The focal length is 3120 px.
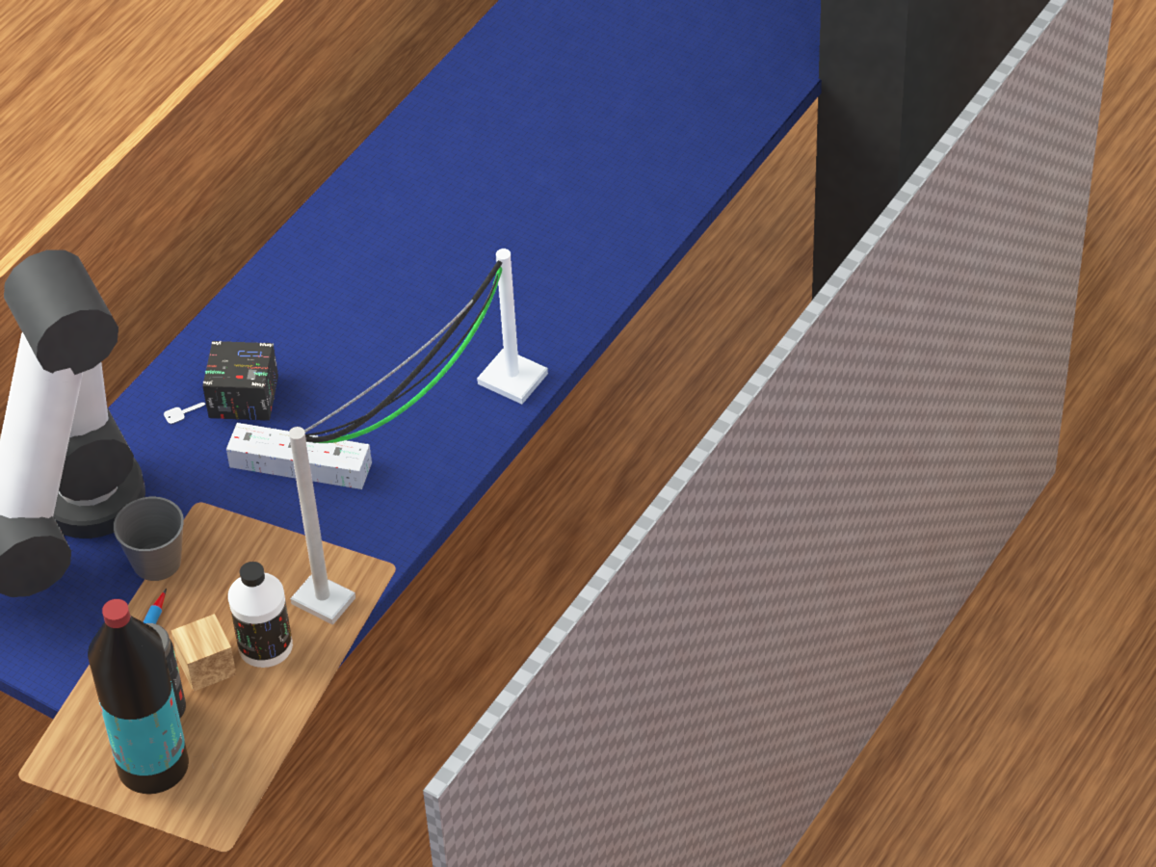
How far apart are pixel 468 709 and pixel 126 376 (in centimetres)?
81.1

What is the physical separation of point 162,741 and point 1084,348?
2.232 meters

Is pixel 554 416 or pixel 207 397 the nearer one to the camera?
pixel 207 397

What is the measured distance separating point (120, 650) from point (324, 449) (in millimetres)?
577

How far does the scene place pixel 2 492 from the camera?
3.879 meters

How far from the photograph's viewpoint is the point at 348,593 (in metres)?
3.967

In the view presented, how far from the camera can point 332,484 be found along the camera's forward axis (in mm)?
4106

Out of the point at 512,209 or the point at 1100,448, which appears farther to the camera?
the point at 1100,448

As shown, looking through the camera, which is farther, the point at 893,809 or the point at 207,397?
the point at 893,809

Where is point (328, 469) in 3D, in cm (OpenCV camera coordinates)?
(-32.6, 4.7, 408.4)

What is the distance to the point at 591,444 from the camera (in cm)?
530.7

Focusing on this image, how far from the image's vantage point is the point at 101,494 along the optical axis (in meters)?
4.020

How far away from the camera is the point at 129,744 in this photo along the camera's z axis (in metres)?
3.718

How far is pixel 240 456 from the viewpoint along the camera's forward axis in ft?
13.478

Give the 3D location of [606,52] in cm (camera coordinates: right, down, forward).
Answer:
(4.2, -56.6, 463.6)

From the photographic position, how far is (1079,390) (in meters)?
5.347

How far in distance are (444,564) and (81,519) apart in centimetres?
119.2
